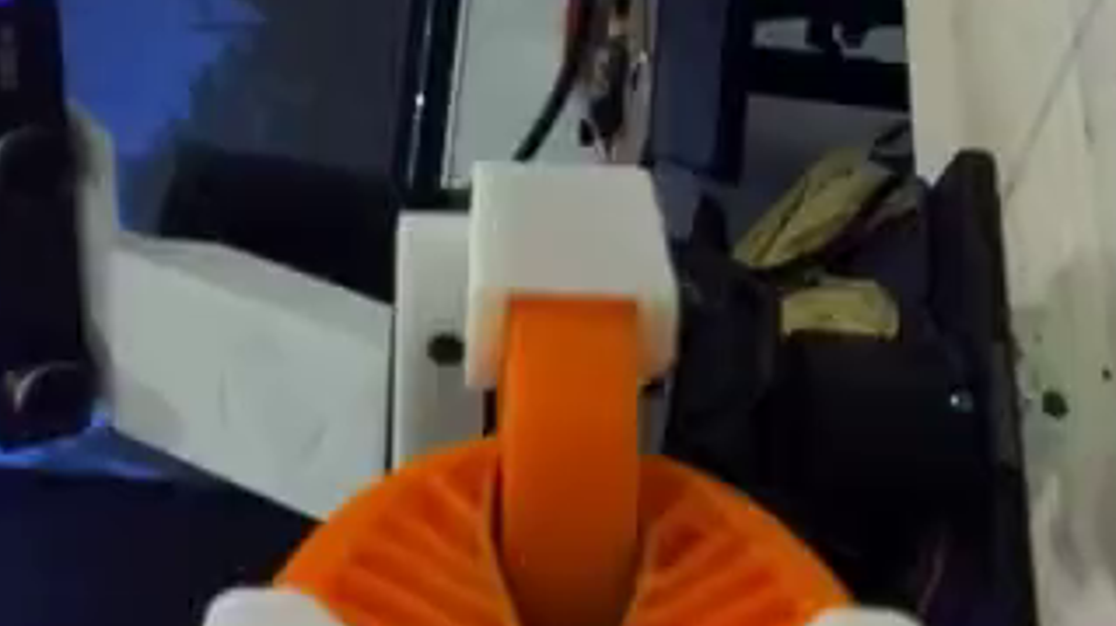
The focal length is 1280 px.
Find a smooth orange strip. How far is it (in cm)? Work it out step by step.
Position in the image: (578, 449)
Endpoints: (497, 491), (640, 494)
Span in the image = √((640 - 497)² + (494 - 491)²) = 143 px
Real span ≈ 2.0 cm
Depth = focal length · real span / span in the image = 1280 · 2.0 / 143 = 17.9 cm
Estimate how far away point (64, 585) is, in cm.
192.5
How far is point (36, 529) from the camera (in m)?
1.953
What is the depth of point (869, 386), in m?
0.419
